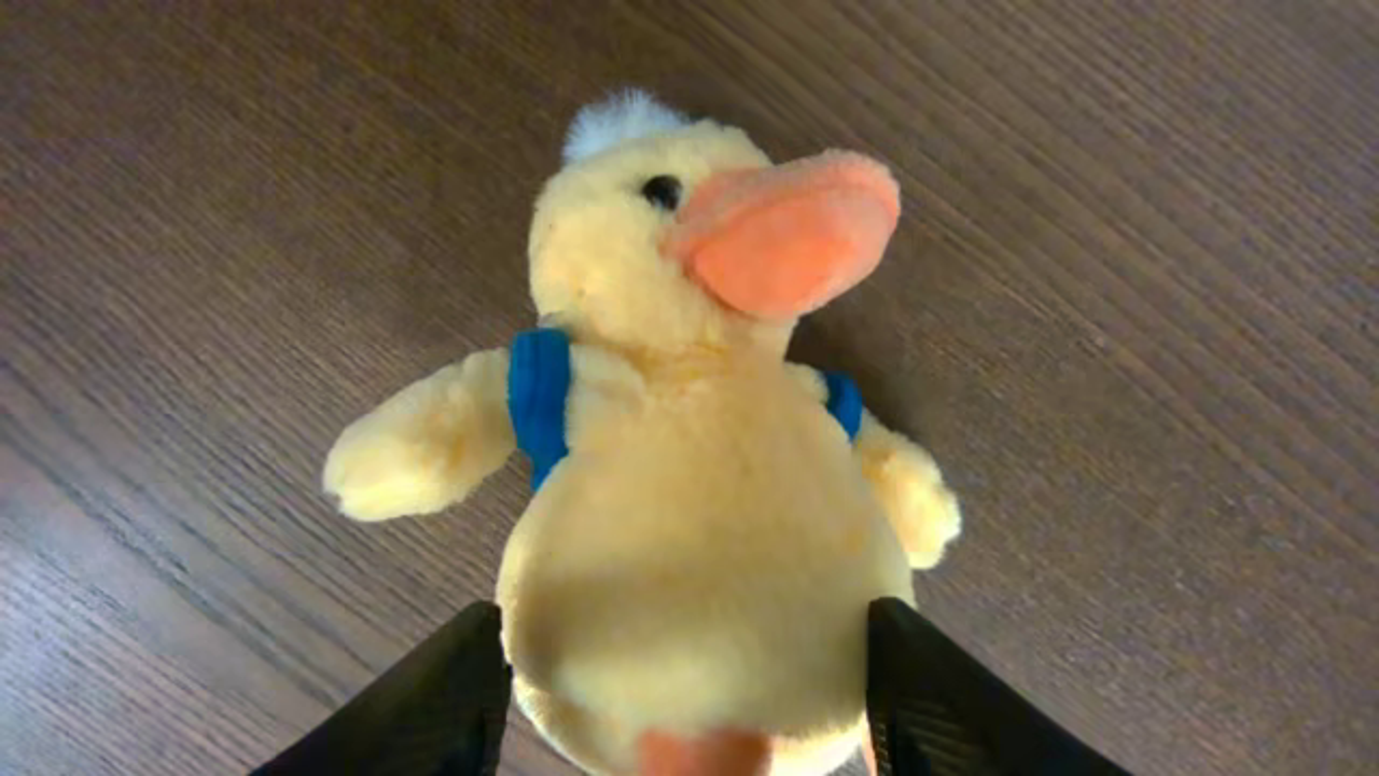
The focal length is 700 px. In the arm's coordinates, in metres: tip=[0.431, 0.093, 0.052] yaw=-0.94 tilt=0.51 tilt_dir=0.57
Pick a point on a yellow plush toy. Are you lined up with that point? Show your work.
Yellow plush toy: at (740, 509)
Going straight down, the gripper lands at: (686, 637)
Gap right in the image ≈ 0.007 m
Gap up in the image ≈ 0.017 m
Image right, in the arm's axes = (cos(yaw), sin(yaw)) = (cos(-0.94), sin(-0.94)) = (0.590, -0.808)
Image up, in the arm's axes = (-sin(yaw), cos(yaw)) = (0.808, 0.590)
Move = gap right × image right + gap up × image up = 0.007 × (0.590, -0.808) + 0.017 × (0.808, 0.590) = (0.018, 0.004) m
New position = tip + move = (0.431, 0.093) + (0.018, 0.004) = (0.449, 0.097) m
Length of the move = √(0.018² + 0.004²) = 0.018 m
Lined up (within 0.02 m)? 0.018 < 0.02, so yes
